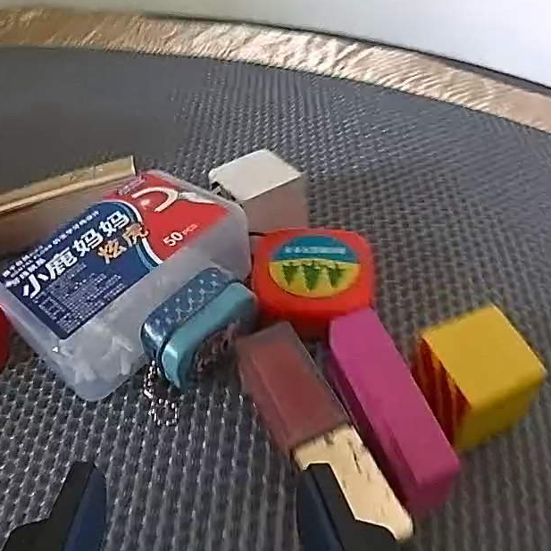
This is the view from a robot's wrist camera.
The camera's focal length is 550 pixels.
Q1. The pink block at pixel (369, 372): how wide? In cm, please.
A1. 2.0 cm

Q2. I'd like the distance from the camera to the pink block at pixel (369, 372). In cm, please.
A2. 15.1 cm

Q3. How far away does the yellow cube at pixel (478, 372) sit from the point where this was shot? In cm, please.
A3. 13.7 cm

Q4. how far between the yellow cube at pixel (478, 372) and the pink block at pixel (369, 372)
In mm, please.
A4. 31 mm

